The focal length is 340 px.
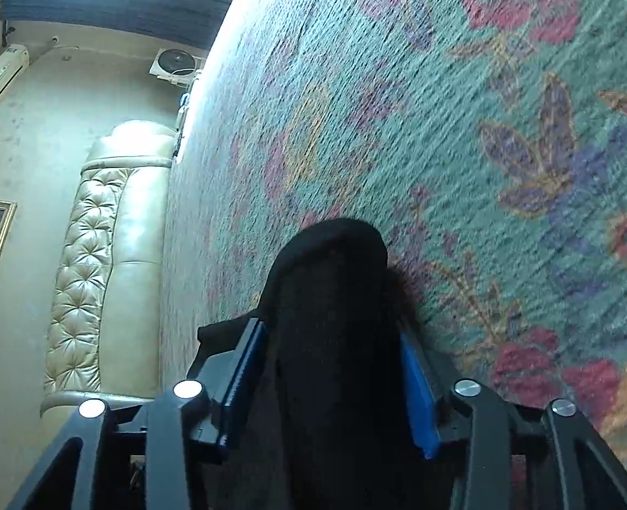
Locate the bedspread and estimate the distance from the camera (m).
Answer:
(546, 106), 0.076 m

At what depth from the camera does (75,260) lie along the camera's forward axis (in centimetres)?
136.1

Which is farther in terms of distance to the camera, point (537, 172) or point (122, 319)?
point (122, 319)

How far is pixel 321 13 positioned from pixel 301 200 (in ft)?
0.575

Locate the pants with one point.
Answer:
[328,269]

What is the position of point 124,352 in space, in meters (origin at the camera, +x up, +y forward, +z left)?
(-0.422, 1.226, 0.811)

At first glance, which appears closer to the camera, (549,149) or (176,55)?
(549,149)

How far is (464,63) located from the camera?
4.16 inches

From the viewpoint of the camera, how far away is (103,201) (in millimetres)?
1521

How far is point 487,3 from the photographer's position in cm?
9.2

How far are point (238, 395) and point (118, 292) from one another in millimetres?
1533

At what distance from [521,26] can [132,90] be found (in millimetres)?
2905

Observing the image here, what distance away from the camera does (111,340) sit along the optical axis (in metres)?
1.233

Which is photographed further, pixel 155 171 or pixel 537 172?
pixel 155 171

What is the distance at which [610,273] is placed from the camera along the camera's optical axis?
59 mm

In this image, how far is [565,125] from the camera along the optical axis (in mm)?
71

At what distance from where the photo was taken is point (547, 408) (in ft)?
0.202

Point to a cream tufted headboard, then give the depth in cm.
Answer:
[100,242], 142.6 cm

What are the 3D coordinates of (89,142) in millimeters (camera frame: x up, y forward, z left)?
(754, 1846, 1565)

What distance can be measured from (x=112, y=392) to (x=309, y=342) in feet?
4.709
